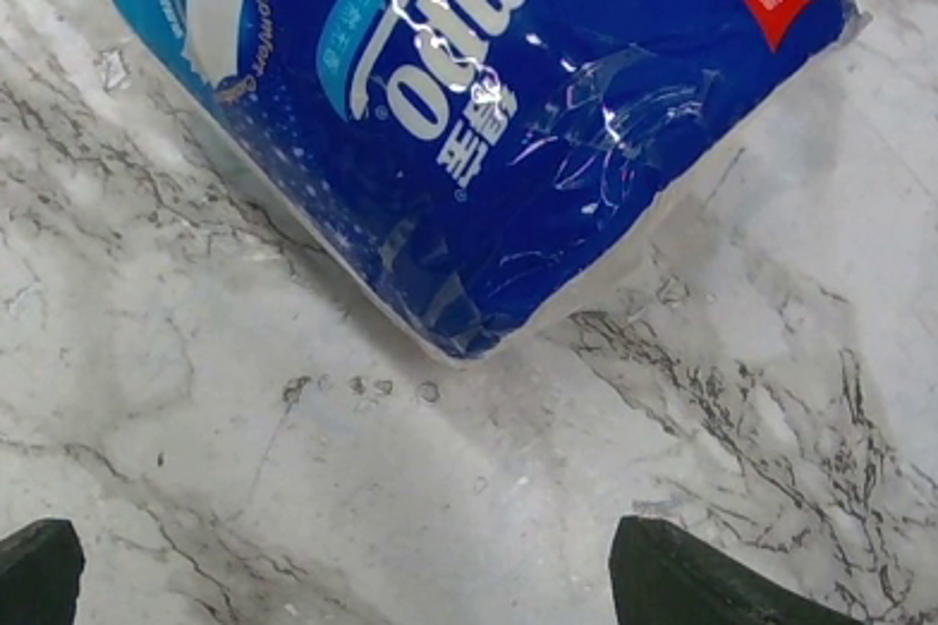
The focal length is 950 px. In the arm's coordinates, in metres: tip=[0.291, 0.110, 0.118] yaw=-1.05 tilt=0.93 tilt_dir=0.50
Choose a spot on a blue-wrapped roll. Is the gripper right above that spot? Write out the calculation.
Blue-wrapped roll: pixel (479, 58)
Spot straight below the gripper: (345, 506)
Gap right in the image: about 0.023 m
Gap up in the image: about 0.078 m
Image right, in the arm's axes = (cos(yaw), sin(yaw)) = (cos(-1.05), sin(-1.05)) = (0.498, -0.867)
Image up, in the arm's axes = (-sin(yaw), cos(yaw)) = (0.867, 0.498)
Move = gap right * image right + gap up * image up = 0.023 * (0.498, -0.867) + 0.078 * (0.867, 0.498) = (0.079, 0.019) m
Goal = tip + move = (0.291, 0.110) + (0.079, 0.019) = (0.370, 0.129) m
Distance to move = sqrt(0.079^2 + 0.019^2) = 0.081 m
Lined up (within 0.02 m)? 0.081 >= 0.02, so no
